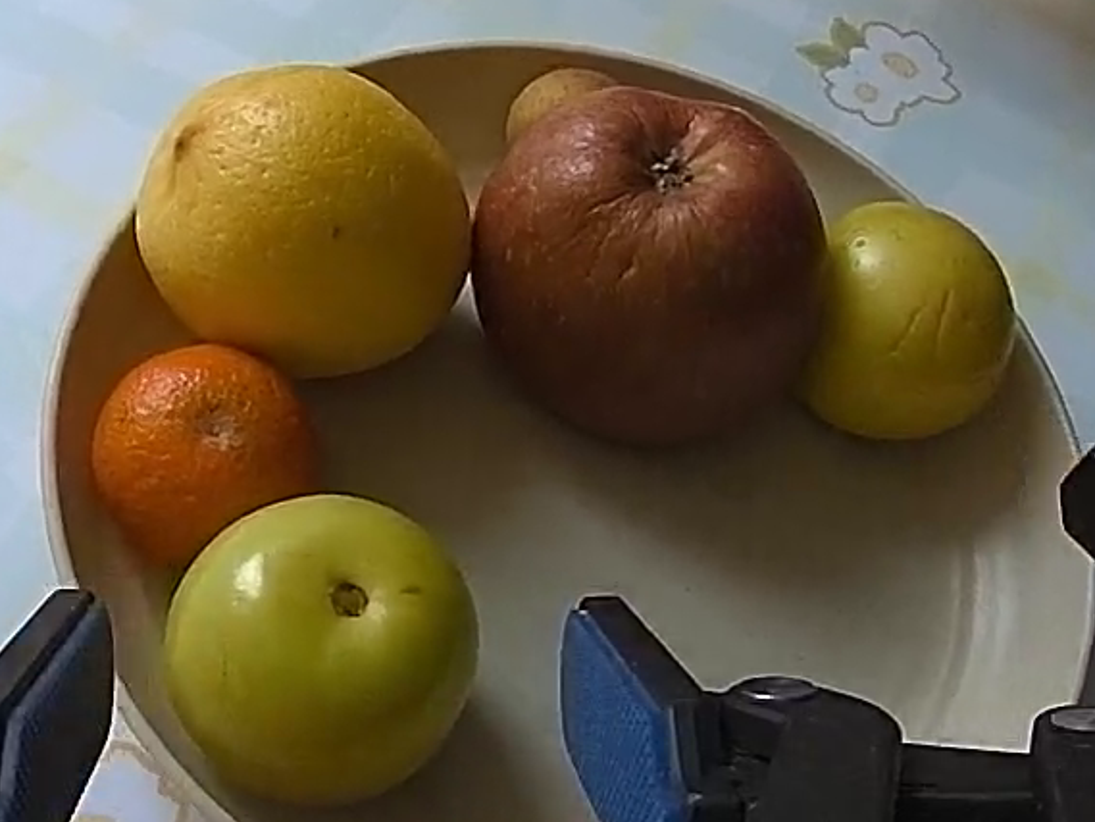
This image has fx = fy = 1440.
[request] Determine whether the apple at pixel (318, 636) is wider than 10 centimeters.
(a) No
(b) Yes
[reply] (a)
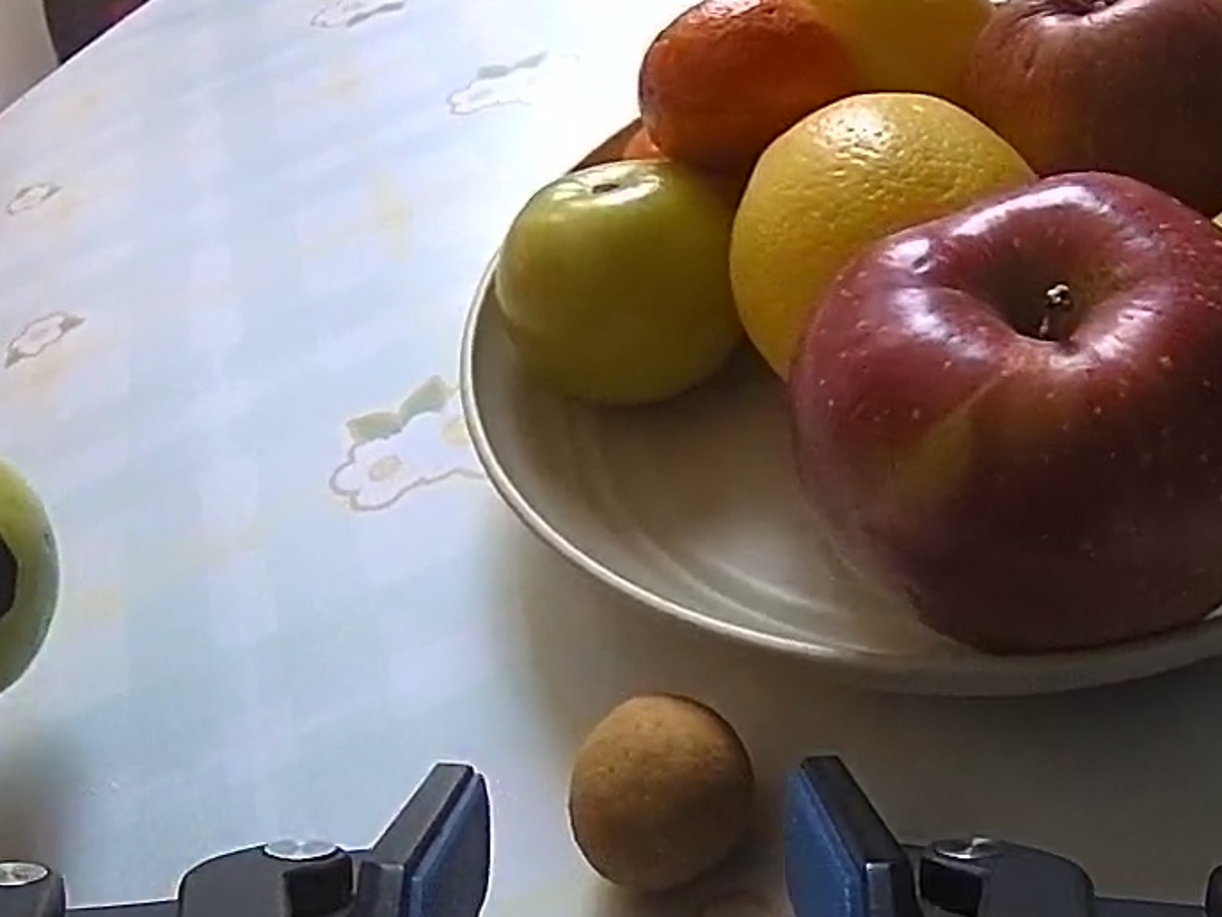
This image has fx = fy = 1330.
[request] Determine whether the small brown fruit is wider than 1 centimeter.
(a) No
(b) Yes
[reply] (b)
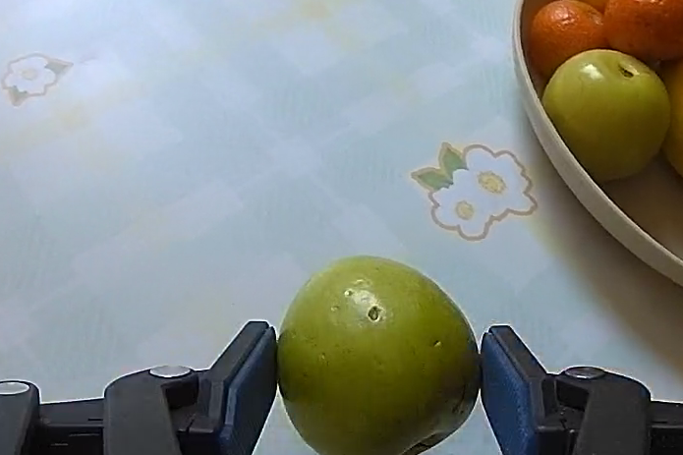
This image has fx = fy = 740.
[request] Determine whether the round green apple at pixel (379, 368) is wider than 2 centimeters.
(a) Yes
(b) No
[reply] (a)
